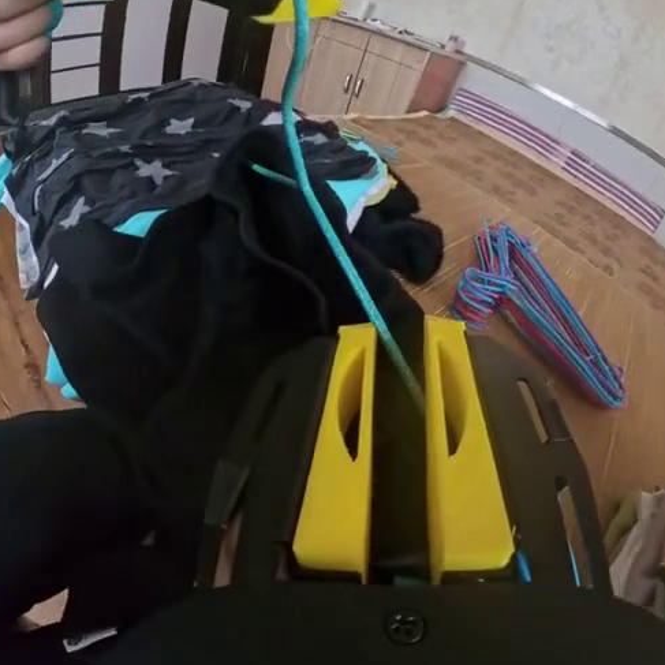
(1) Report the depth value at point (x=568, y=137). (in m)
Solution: 1.76 metres
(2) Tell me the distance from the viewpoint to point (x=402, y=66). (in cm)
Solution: 183 centimetres
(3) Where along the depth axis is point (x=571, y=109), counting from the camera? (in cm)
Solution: 168 centimetres
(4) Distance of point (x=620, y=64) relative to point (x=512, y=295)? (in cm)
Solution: 195 centimetres
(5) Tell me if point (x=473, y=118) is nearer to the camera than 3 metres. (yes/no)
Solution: yes
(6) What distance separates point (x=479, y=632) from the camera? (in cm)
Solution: 4 centimetres
